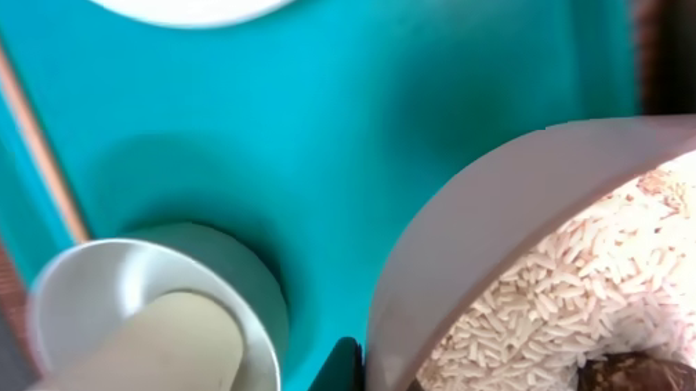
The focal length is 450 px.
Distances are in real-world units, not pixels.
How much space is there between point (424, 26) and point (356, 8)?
1.14 inches

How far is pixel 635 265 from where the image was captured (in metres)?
0.102

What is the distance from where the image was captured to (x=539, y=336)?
0.106 meters

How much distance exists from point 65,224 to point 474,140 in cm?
22.0

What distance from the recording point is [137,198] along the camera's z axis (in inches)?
9.27

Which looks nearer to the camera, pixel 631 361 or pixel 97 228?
pixel 631 361

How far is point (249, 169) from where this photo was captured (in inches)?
8.56

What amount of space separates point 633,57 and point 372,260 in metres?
0.140

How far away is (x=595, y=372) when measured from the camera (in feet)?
0.341

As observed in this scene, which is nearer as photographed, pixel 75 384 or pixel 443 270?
pixel 443 270

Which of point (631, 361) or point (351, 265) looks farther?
point (351, 265)

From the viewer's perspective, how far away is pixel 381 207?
8.32 inches

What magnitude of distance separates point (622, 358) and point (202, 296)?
7.55 inches

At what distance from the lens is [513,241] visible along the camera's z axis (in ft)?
0.206

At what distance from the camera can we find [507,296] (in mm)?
107

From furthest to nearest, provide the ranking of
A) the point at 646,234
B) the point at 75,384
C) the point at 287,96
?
the point at 287,96 > the point at 75,384 > the point at 646,234

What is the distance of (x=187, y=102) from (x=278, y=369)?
0.427 ft

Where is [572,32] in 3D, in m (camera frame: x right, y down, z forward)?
(0.088, -0.064, 0.171)

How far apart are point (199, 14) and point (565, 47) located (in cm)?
14.6

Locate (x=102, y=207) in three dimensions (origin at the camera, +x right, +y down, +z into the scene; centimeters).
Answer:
(-13.0, 0.7, 24.2)

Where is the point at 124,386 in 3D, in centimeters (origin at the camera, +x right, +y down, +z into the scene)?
(-8.3, 7.1, 16.8)

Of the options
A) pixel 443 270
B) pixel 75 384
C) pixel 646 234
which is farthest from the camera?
pixel 75 384

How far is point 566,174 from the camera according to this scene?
0.221 ft
